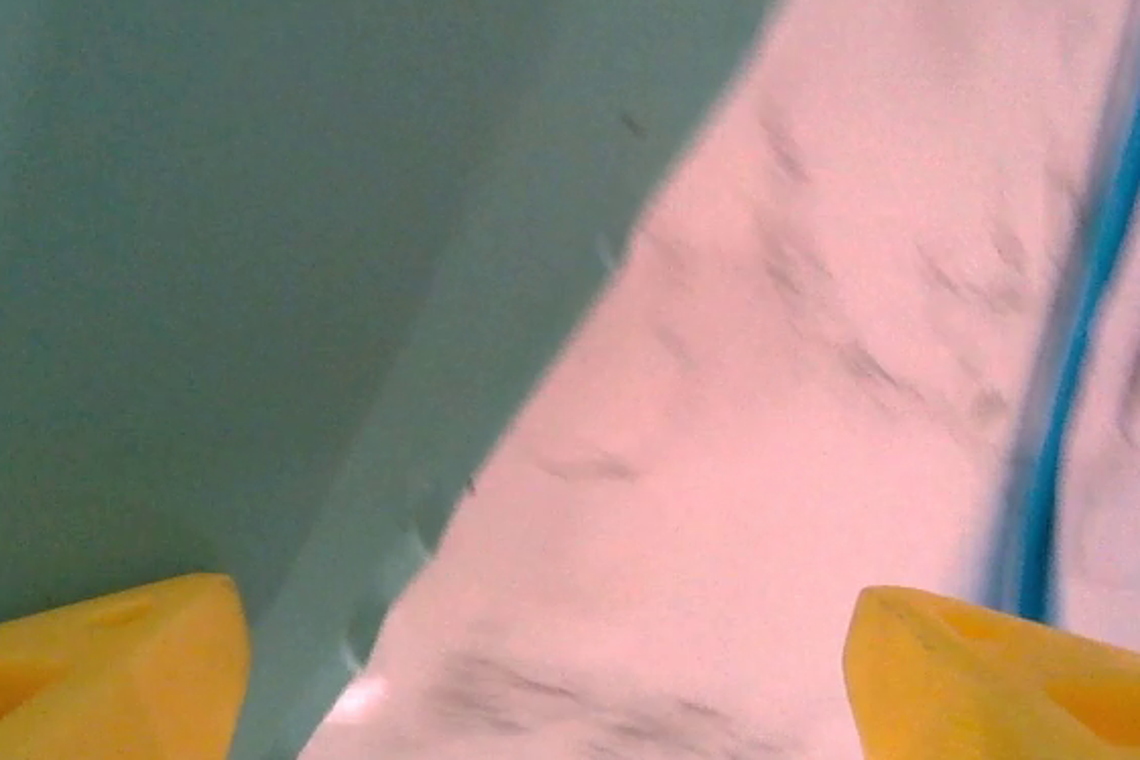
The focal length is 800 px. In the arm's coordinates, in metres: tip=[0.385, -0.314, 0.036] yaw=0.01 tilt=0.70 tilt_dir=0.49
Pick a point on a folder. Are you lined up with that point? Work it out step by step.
Folder: pixel (159, 196)
Spot straight below the gripper: (459, 560)
Offset right in the picture ≈ -0.034 m
Offset up in the picture ≈ 0.050 m
Picture right, in the arm's axes = (cos(yaw), sin(yaw)) = (cos(0.01), sin(0.01)) = (1.000, 0.010)
Picture up, in the arm's axes = (-sin(yaw), cos(yaw)) = (-0.010, 1.000)
Move = offset right · picture right + offset up · picture up = -0.034 · (1.000, 0.010) + 0.050 · (-0.010, 1.000) = (-0.035, 0.050) m
New position = tip + move = (0.385, -0.314) + (-0.035, 0.050) = (0.350, -0.264) m
Length of the move = √((-0.035)² + 0.050²) = 0.061 m
Lined up (within 0.02 m)? 0.061 ≥ 0.02, so no
